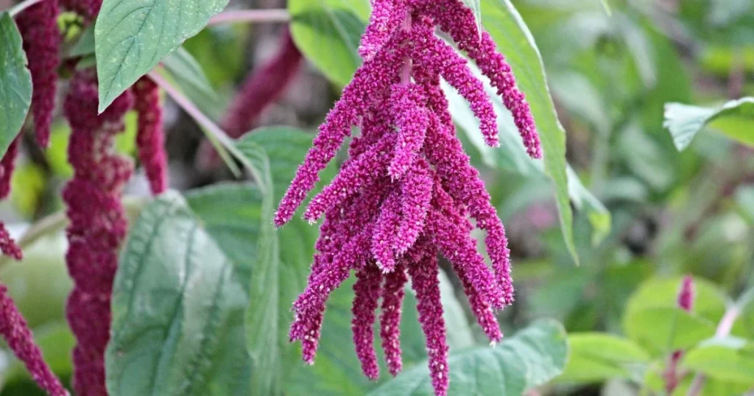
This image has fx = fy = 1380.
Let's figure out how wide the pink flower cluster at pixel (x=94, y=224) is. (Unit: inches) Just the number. 1.2
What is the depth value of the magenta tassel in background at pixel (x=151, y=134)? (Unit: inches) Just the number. 31.1
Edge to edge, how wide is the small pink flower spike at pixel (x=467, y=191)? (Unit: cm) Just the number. 1.3
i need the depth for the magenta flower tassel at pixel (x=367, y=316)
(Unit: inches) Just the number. 24.0
